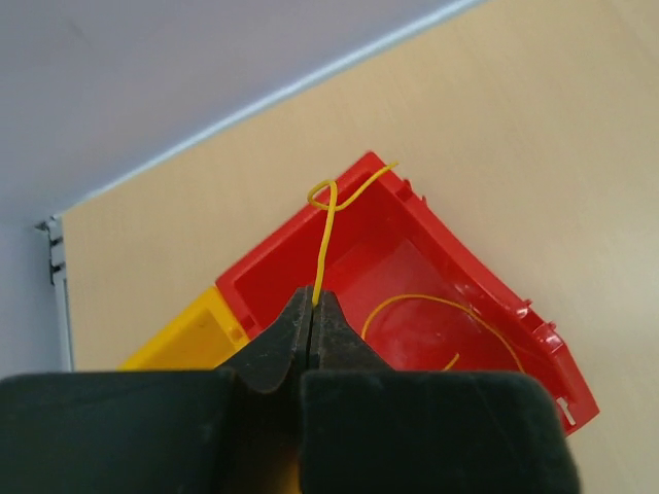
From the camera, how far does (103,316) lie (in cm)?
35.0

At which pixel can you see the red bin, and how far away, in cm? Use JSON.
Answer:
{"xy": [269, 270], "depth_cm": 24.1}

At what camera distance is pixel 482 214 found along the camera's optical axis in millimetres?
280

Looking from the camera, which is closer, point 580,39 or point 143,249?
point 580,39

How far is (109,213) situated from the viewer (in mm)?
380

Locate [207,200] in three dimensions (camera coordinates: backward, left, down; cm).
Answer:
(-34.9, 10.8, -4.6)

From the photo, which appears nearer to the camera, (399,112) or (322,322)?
(322,322)

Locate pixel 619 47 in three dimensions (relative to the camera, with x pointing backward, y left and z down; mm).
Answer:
(-281, -202, -144)

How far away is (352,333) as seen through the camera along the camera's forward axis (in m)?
0.098

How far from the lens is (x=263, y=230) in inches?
12.83

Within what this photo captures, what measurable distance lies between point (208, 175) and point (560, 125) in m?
0.281

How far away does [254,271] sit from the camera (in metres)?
0.234

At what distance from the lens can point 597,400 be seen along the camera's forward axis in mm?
234

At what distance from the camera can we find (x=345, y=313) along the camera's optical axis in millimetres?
285

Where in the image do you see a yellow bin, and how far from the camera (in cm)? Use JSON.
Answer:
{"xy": [184, 340], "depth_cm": 24.5}

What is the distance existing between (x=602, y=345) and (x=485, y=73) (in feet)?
0.683

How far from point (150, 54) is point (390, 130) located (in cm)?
18.5

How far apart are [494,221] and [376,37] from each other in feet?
0.613

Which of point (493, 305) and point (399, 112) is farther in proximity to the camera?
point (399, 112)

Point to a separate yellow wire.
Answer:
(325, 242)
